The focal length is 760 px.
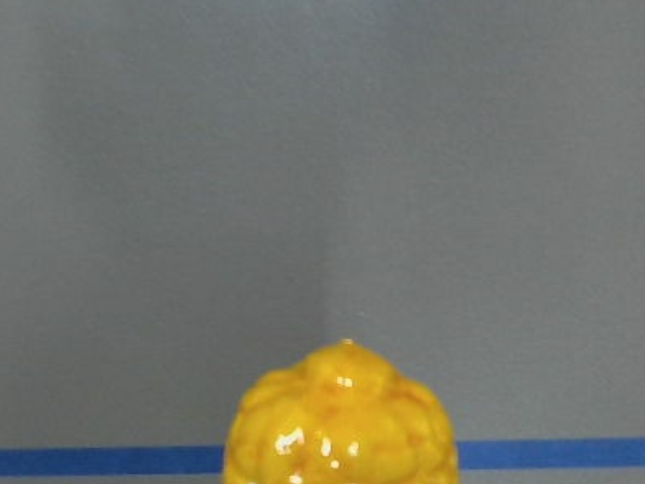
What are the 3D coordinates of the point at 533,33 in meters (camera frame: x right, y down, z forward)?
(0.071, -0.070, 0.258)

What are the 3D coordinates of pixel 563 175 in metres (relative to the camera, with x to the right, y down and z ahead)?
(0.081, -0.023, 0.263)

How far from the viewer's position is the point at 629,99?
26.1 centimetres

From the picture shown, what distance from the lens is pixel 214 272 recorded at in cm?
26.2

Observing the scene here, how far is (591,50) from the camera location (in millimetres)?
259

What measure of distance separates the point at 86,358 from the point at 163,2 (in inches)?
4.97

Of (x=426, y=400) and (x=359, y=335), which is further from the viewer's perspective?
(x=359, y=335)

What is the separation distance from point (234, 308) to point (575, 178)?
0.124 metres

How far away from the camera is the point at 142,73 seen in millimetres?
255

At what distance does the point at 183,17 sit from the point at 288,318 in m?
0.110

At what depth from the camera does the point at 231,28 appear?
0.255 meters

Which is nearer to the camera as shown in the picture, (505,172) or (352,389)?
(352,389)

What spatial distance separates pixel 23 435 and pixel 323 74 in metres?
0.163

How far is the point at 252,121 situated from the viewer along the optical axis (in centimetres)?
25.8

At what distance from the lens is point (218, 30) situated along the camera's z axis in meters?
0.255

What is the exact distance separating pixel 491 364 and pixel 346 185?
7.8cm

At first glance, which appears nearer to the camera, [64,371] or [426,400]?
[426,400]

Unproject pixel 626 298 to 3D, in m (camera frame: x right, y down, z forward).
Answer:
(0.102, 0.019, 0.267)

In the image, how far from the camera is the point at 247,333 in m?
0.264

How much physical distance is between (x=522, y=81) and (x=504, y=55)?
0.035ft

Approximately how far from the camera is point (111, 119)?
25.6 cm
